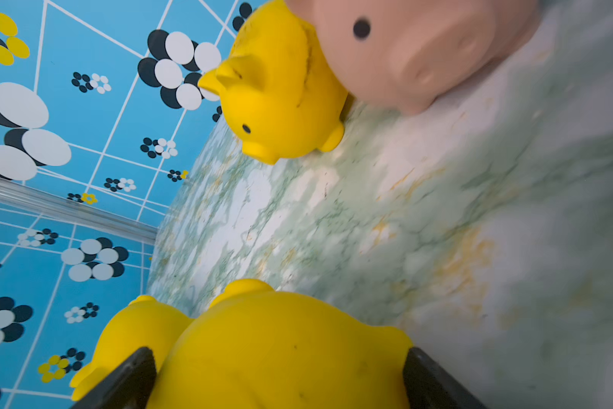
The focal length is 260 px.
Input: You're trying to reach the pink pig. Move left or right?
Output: Easy: right.
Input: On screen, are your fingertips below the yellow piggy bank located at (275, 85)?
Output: Yes.
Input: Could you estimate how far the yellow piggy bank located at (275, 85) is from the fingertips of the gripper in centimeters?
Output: The fingertips are 15.6 centimetres from the yellow piggy bank located at (275, 85).
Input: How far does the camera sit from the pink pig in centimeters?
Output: Maybe 11.5 centimetres.
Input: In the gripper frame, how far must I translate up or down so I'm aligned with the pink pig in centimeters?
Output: 9.8 centimetres up relative to the gripper axis.
